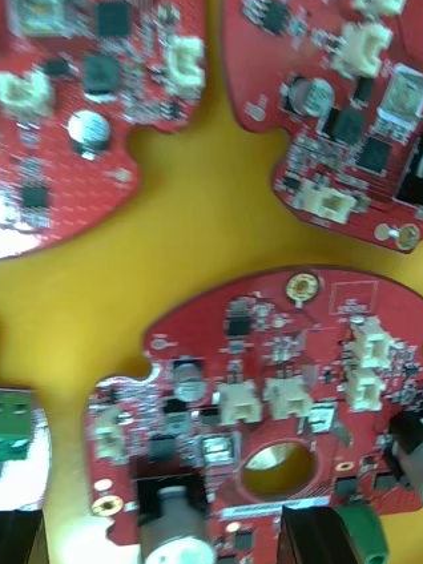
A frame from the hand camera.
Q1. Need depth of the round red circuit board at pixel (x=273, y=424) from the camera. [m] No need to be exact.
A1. Roughly 0.12 meters from the viewpoint.

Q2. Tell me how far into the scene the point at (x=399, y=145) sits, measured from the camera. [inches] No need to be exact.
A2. Somewhere near 4 inches.

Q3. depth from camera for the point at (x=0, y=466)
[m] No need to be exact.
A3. Somewhere near 0.12 meters.

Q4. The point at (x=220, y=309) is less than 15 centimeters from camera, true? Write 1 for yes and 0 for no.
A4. 1

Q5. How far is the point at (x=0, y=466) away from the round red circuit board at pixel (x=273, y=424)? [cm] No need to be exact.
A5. About 6 centimeters.

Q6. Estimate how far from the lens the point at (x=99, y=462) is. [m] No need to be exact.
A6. The depth is 0.12 meters.

